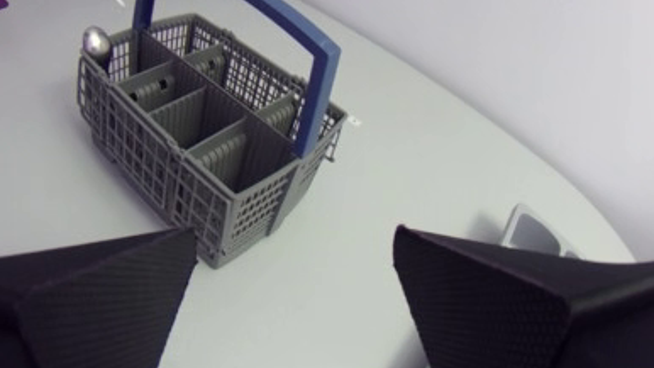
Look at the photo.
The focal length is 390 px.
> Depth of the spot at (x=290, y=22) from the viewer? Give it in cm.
around 23.2 cm
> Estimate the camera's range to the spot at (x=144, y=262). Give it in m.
around 0.074 m
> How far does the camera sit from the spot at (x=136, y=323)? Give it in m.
around 0.071 m
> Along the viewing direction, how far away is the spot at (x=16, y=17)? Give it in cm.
around 44.8 cm
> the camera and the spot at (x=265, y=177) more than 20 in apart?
nope
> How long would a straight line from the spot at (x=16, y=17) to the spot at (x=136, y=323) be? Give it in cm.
around 68.3 cm
